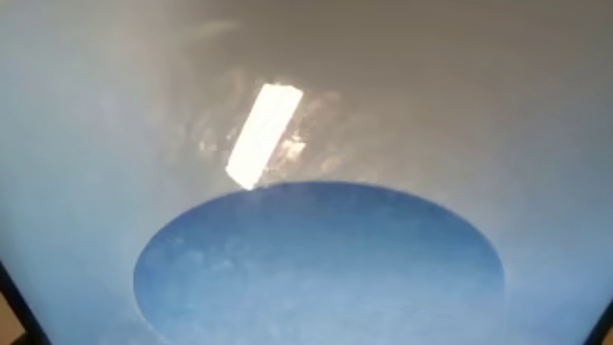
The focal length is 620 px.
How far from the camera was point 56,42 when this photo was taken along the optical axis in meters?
0.05

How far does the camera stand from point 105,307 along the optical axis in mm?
75

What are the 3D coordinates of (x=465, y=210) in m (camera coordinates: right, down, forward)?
(0.016, 0.004, 0.063)

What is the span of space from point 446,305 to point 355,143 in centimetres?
2.7

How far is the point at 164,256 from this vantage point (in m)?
0.07

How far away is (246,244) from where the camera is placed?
6.8 centimetres

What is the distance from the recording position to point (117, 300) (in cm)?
7.5

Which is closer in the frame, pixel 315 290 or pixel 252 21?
pixel 252 21

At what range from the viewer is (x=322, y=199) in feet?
0.21

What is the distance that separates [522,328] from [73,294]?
0.178 feet

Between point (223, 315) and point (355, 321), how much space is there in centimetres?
1.6

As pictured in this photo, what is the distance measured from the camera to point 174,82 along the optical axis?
5.5 cm

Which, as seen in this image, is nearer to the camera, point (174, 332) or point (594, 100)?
point (594, 100)

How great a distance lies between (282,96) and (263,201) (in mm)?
13

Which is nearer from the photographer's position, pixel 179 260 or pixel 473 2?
pixel 473 2

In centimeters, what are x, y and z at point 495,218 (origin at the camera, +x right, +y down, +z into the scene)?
(2.0, 0.5, 6.4)

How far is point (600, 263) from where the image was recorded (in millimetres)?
68

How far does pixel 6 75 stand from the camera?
0.06m

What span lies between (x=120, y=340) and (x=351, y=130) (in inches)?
1.71

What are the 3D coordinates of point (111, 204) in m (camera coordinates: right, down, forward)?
(-0.020, 0.003, 0.064)
